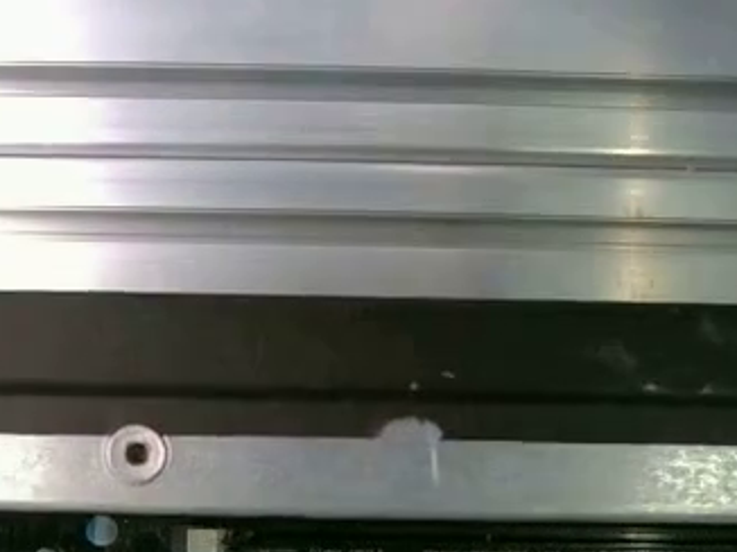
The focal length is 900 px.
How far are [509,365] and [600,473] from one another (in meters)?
0.01

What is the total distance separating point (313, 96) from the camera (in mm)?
258

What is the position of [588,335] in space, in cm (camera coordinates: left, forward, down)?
(-1.8, 7.5, 0.5)

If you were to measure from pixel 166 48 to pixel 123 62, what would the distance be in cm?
1.3

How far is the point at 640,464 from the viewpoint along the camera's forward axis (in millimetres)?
76

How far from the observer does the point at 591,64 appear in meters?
0.26

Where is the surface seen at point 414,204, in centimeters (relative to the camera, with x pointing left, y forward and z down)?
(-1.3, 26.0, -1.9)

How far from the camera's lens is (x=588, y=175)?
264 mm

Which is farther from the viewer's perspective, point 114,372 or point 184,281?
point 184,281

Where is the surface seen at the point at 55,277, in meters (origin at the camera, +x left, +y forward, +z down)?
(0.087, 0.247, 0.000)

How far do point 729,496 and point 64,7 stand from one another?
22.9cm

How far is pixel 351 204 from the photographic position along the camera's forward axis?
25.8 cm

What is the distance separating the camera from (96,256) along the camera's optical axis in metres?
0.25

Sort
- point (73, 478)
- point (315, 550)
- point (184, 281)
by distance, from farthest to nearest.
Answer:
point (184, 281), point (315, 550), point (73, 478)

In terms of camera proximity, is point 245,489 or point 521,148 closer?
point 245,489

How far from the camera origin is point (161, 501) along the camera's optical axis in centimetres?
7.3

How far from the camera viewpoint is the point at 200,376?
0.239ft

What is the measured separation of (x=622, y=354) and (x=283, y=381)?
28 mm

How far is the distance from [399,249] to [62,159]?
0.10 m

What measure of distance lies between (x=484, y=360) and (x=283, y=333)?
0.02m

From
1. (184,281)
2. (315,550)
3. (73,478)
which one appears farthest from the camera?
(184,281)

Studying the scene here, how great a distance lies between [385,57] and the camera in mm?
260
